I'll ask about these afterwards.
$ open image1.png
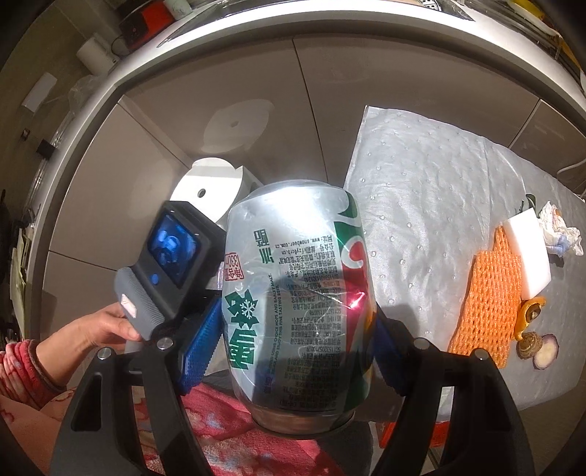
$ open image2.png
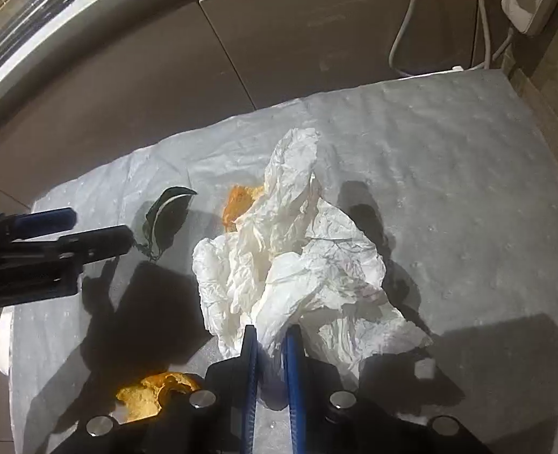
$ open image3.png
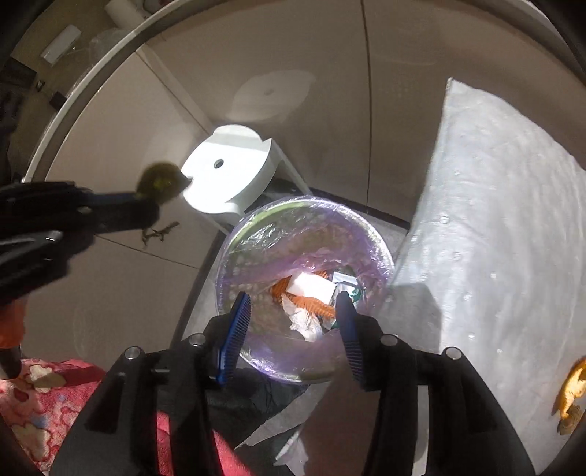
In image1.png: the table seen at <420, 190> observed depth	0.240 metres
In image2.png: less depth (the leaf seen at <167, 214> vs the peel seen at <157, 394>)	the peel
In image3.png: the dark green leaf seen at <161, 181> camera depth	0.111 metres
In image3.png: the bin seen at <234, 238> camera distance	0.351 metres
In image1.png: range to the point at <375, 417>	0.183 metres
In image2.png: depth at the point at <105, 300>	0.254 metres
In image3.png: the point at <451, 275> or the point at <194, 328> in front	the point at <451, 275>
